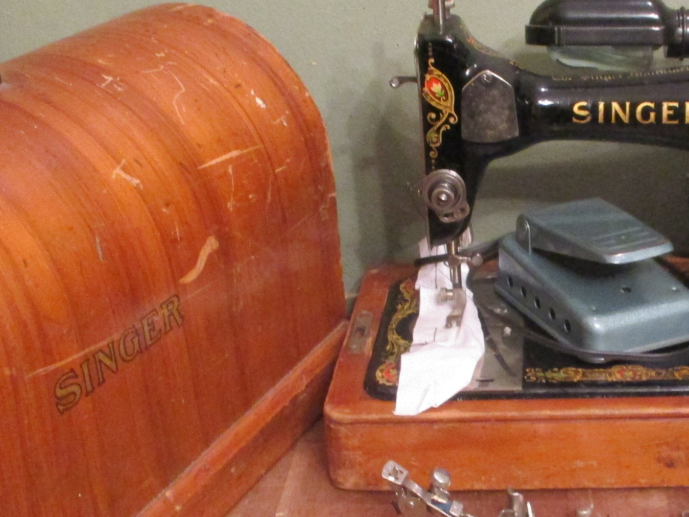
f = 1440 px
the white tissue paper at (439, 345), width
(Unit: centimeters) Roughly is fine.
4 cm
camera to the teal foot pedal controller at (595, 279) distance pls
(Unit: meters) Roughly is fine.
0.82 m
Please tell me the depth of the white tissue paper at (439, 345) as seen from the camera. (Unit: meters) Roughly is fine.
0.82 m
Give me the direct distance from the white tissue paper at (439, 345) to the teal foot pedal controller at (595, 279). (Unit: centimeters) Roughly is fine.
10 cm
